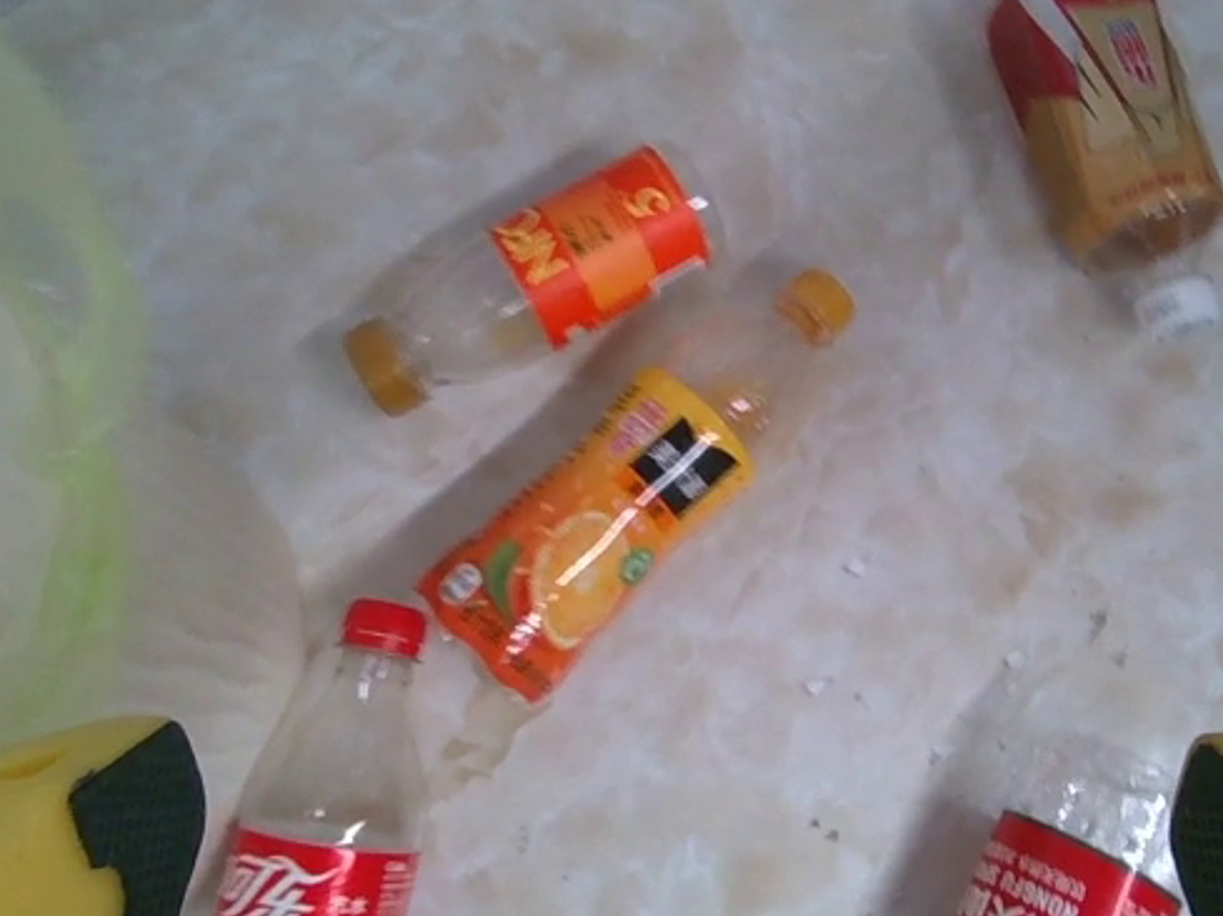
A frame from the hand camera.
The 3D distance between the orange juice bottle seen at (553, 569) and the white cap seen at (1171, 309) comes to 271 mm.
The maximum extent of the orange juice bottle seen at (553, 569) is roughly 200 mm.
The camera depth at the yellow cap seen at (376, 356) is 387 mm.
Looking at the orange juice bottle seen at (553, 569) and the white cap seen at (1171, 309), the camera sits closer to the orange juice bottle.
The breadth of the orange juice bottle seen at (553, 569) is about 51 mm.
